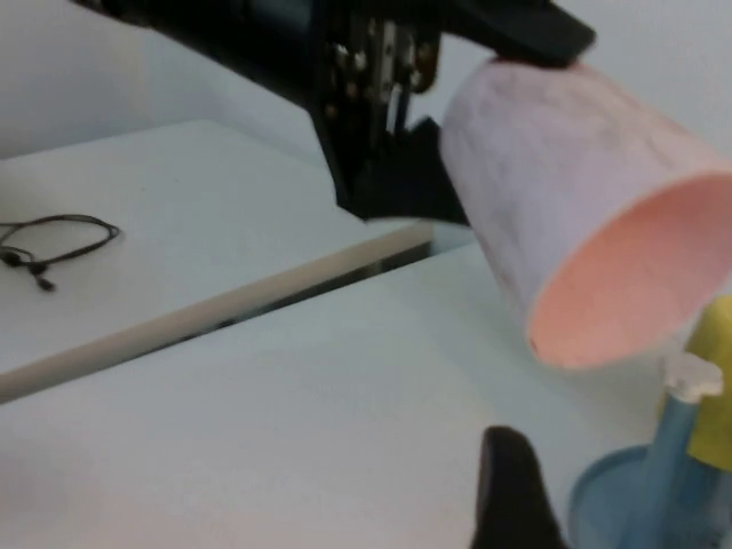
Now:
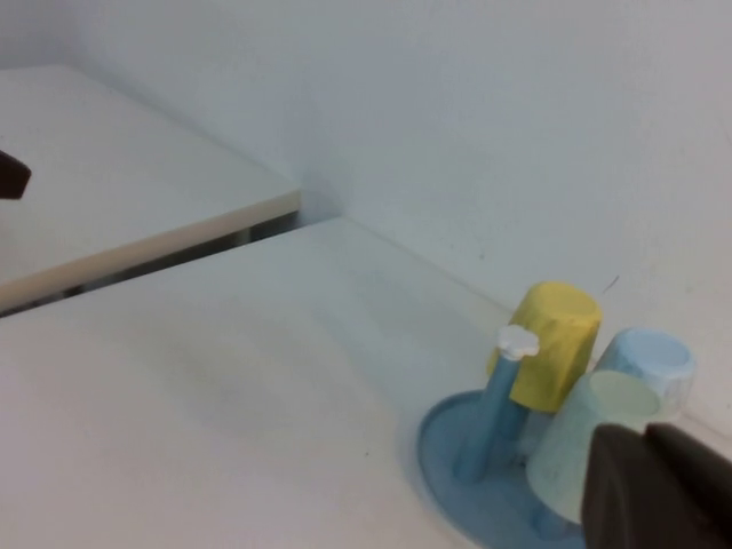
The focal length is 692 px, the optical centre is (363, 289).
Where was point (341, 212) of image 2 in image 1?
[475, 241]
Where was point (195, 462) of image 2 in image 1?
[294, 533]
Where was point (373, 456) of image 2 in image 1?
hidden
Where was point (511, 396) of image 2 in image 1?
[691, 451]
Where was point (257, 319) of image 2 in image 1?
[376, 363]
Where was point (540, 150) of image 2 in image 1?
[710, 137]
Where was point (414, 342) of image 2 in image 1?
[563, 384]
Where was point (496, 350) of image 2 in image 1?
[665, 391]
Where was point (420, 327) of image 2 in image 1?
[570, 366]
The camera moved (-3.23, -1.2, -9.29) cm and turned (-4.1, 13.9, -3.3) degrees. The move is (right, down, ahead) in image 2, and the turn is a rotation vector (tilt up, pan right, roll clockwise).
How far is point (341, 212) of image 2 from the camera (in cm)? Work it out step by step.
Same point in image 1: (475, 241)
Lens distortion: small
With the camera's turn undone = (475, 241) rotated by (4.1, -13.9, 3.3) degrees = (310, 193)
Shift in x = 310 - 341 = -31 px
Pixels from centre = 310 - 363 = -53 px
Depth = (focal length * move right - pixels from centre * move ahead) / shift = (692 * (-3.23) - (-53) * (-9.29)) / (-31) = (-2235.16 - 492.37) / (-31) = -2727.53 / (-31) = 88.0 cm
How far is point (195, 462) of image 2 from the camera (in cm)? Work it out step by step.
Same point in image 1: (294, 533)
Lens distortion: small
With the camera's turn undone = (294, 533) rotated by (4.1, -13.9, 3.3) degrees = (107, 481)
Shift in x = 107 - 195 = -88 px
Pixels from centre = 107 - 363 = -256 px
Depth = (focal length * move right - pixels from centre * move ahead) / shift = (692 * (-3.23) - (-256) * (-9.29)) / (-88) = (-2235.16 - 2378.24) / (-88) = -4613.4 / (-88) = 52.4 cm
